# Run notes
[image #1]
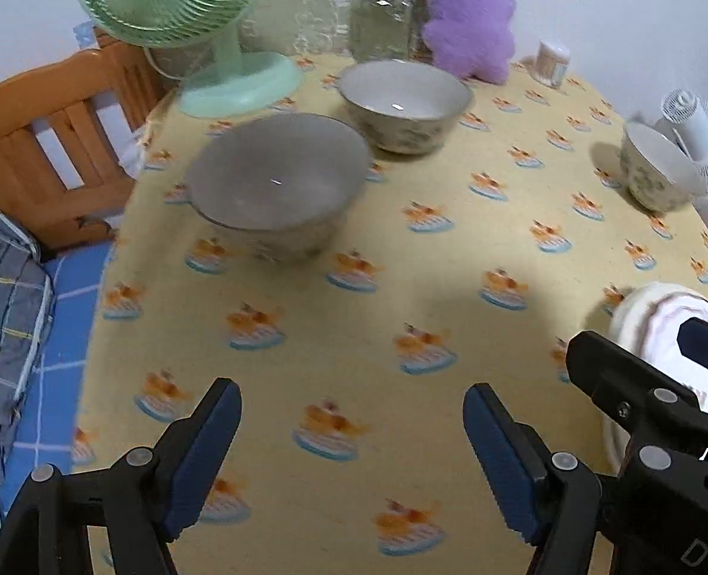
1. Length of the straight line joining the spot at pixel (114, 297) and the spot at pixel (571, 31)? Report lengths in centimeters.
79.1 centimetres
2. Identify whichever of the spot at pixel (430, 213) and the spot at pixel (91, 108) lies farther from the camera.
the spot at pixel (91, 108)
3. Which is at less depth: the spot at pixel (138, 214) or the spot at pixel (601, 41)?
the spot at pixel (138, 214)
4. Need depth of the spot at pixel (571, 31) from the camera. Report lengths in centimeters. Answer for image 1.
46.0 centimetres
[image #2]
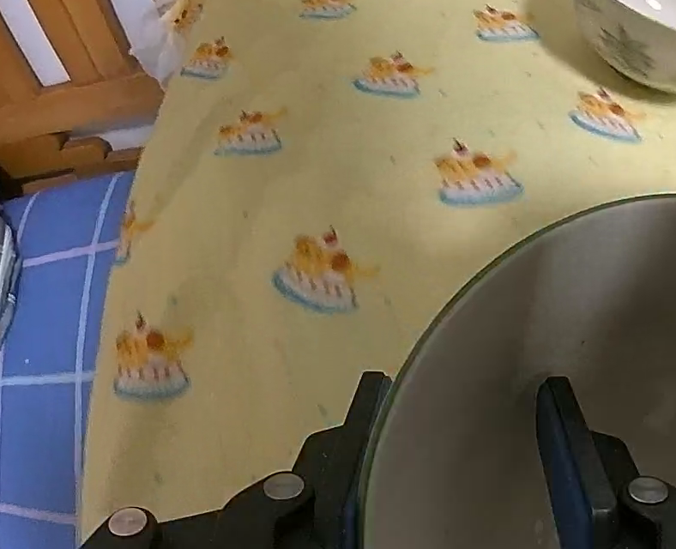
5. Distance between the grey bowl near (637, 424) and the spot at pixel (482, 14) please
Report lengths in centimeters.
26.2 centimetres
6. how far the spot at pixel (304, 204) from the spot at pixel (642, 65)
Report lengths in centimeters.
17.0 centimetres
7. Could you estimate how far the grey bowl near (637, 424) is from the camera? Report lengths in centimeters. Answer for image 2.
11.0 centimetres
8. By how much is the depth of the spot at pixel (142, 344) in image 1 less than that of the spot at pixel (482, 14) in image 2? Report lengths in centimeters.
5.0 centimetres
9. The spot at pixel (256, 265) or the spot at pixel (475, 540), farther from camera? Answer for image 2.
the spot at pixel (256, 265)
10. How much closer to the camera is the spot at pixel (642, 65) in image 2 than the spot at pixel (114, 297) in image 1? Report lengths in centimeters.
4.8 centimetres
